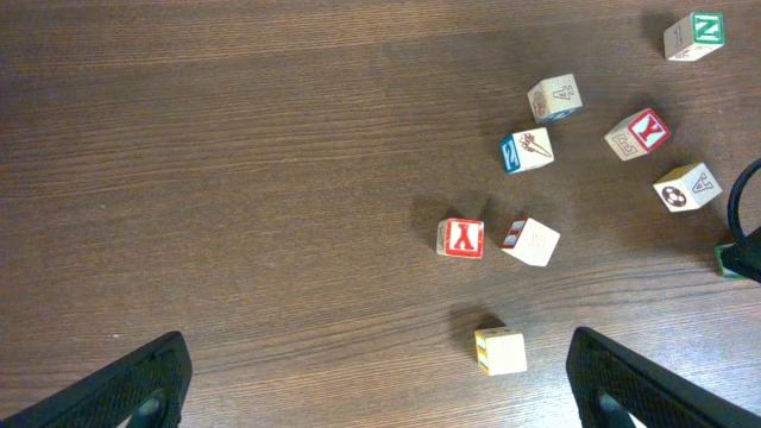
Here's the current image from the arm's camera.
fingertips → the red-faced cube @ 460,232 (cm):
23
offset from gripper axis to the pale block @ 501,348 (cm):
10 to the right, then 16 down
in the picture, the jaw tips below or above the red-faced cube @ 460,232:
below
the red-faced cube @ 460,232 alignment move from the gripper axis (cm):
6 to the right, then 8 down
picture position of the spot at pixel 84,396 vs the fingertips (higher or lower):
lower
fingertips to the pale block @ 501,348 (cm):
24
